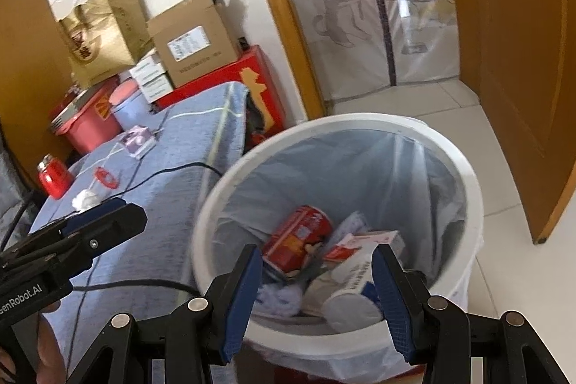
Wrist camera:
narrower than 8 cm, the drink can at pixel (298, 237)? Yes
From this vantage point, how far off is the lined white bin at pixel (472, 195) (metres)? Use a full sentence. Along the camera's viewing axis, the lined white bin at pixel (472, 195) is 0.17 m out.
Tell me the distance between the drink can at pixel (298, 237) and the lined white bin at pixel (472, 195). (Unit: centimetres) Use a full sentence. The drink can at pixel (298, 237) and the lined white bin at pixel (472, 195) are 18 cm apart.
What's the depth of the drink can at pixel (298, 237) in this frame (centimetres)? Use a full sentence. In this image, the depth of the drink can at pixel (298, 237) is roughly 28 cm.
